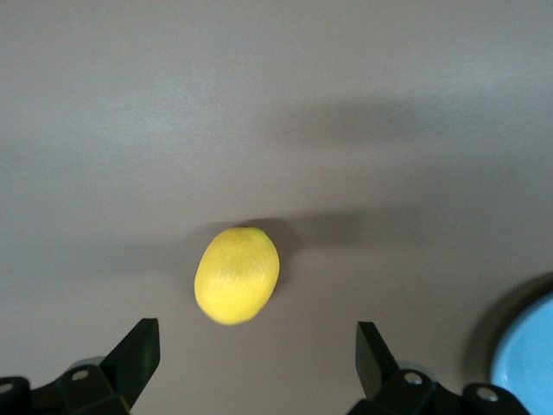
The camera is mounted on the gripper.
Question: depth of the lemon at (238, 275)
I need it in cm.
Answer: ~24.3 centimetres

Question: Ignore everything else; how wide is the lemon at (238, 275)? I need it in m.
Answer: ~0.061 metres

